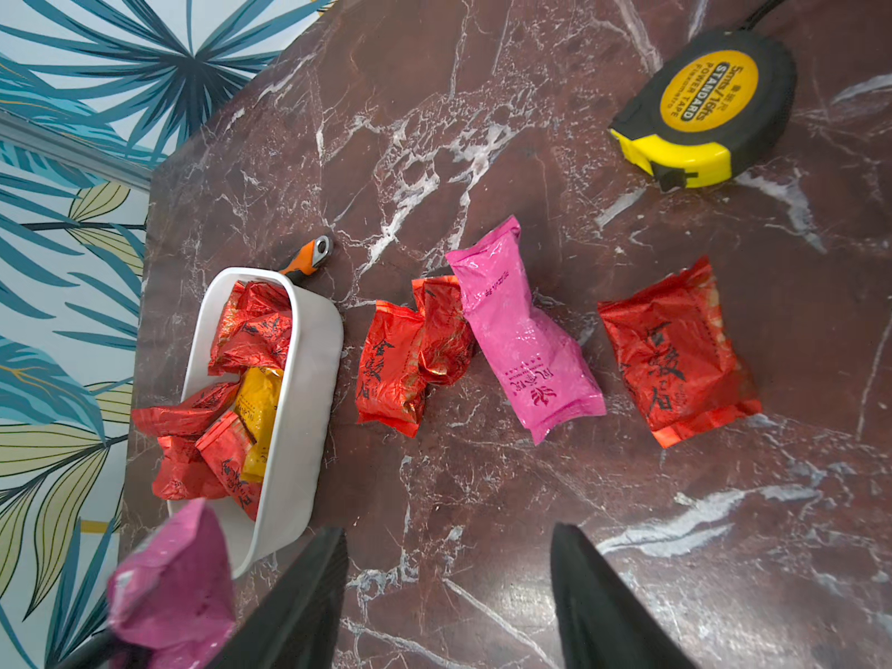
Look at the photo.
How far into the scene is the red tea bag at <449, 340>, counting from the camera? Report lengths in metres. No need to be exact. ~0.26 metres
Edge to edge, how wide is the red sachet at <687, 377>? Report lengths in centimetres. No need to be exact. ~5 centimetres
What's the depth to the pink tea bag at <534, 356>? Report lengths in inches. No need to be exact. ~9 inches
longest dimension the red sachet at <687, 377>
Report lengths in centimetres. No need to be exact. ~8 centimetres
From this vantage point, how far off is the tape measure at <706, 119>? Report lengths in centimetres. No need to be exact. ~19 centimetres
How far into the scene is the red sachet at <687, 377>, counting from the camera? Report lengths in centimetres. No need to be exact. ~18 centimetres
